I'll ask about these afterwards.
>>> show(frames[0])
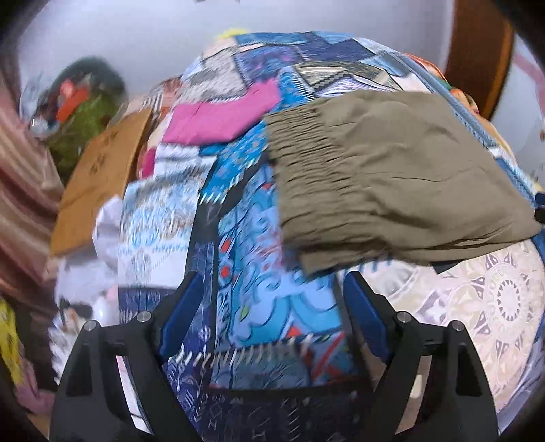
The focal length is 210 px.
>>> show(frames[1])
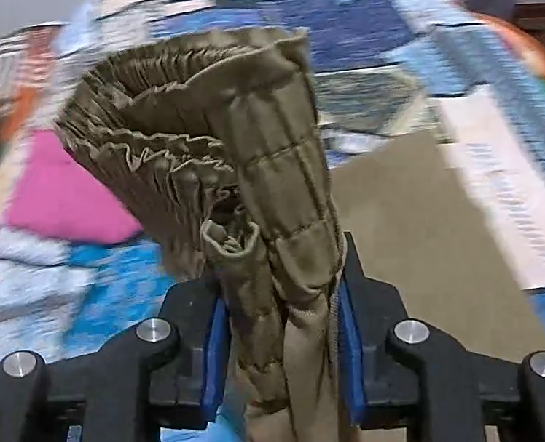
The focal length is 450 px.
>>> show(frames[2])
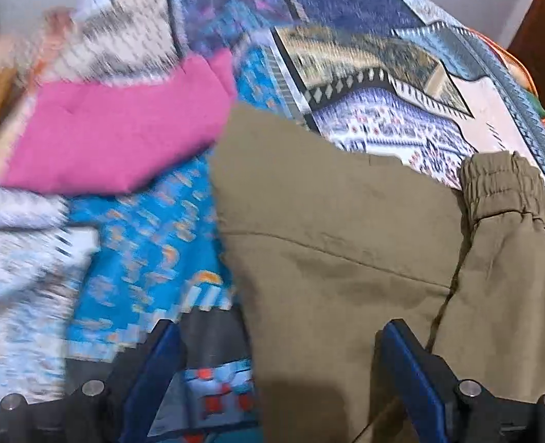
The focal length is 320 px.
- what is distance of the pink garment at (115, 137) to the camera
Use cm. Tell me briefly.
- About 27.4 centimeters.
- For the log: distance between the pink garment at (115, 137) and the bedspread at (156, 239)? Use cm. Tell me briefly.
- 14.6 centimeters
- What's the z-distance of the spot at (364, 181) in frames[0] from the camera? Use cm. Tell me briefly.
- Estimated at 12.7 centimeters.
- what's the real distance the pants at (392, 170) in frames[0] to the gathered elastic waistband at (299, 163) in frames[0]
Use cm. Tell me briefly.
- Looks like 6.7 centimeters.
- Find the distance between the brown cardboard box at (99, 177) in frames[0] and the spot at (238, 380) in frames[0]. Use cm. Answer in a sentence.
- I'd say 56.9 centimeters.
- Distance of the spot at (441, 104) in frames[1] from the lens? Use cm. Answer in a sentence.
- It's about 52.0 centimeters away.
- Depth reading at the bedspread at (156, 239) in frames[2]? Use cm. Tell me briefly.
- About 19.4 centimeters.
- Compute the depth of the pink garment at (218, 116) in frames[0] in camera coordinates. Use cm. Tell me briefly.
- Estimated at 38.5 centimeters.
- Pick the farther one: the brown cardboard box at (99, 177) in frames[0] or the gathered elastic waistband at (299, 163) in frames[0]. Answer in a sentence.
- The more distant is the brown cardboard box.
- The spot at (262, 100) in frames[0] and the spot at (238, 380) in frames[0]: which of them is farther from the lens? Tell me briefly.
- The spot at (262, 100) in frames[0], I'd say.
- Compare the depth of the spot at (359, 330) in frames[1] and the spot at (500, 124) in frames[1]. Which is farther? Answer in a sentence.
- The spot at (500, 124) in frames[1] is further away.
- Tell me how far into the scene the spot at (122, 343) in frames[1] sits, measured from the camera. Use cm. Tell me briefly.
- Roughly 7.9 centimeters from the viewpoint.
